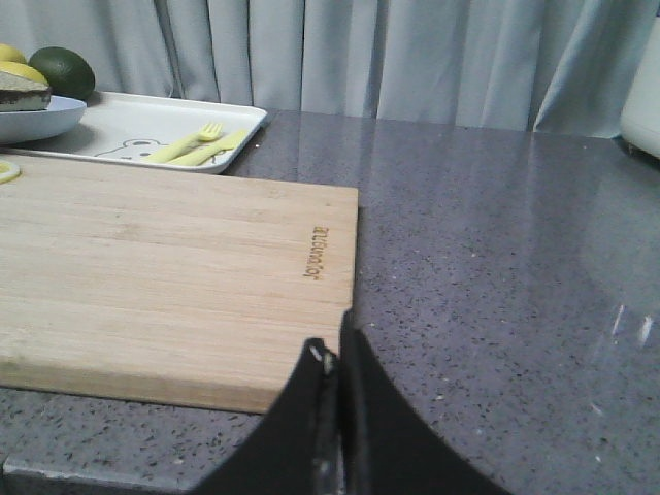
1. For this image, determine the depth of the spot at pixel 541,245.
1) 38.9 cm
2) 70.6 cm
1)
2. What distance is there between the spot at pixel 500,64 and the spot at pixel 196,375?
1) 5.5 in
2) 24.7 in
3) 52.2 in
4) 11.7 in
2)
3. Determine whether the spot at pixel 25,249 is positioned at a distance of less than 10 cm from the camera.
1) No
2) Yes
1)
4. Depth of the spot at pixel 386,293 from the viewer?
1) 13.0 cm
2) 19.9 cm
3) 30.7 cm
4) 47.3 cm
3)
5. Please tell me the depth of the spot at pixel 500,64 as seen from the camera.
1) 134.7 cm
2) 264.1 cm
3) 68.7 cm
3)
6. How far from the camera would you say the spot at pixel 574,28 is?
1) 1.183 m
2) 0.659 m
2)
